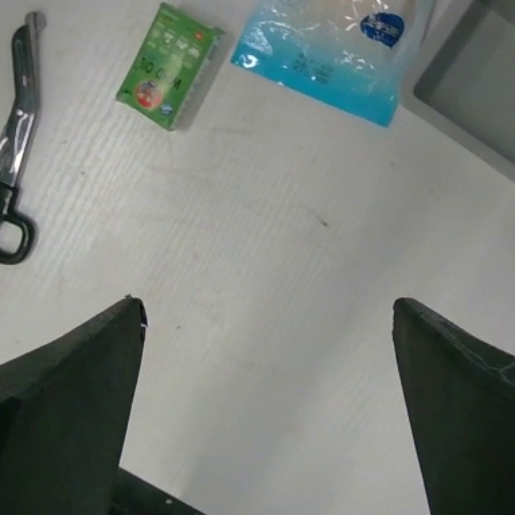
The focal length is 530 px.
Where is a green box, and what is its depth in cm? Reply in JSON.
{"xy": [174, 55], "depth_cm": 27.3}
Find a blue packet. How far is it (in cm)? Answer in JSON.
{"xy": [335, 31], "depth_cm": 27.7}
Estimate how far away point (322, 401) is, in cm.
32.2
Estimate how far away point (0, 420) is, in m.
0.07
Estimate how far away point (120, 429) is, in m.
0.13
